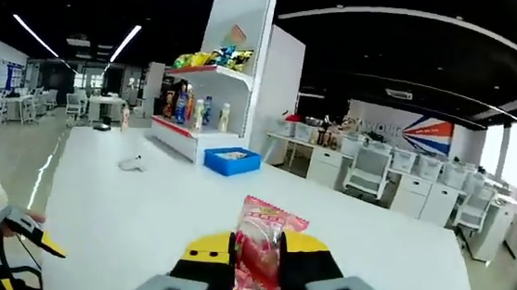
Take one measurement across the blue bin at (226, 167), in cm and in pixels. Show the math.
Actual size ≈ 31.3 cm
Edges: (204, 161), (261, 161)
Size in the image = 261 - 204 = 57 px
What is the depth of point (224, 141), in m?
1.13
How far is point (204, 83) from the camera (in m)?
1.37
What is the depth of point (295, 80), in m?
3.52
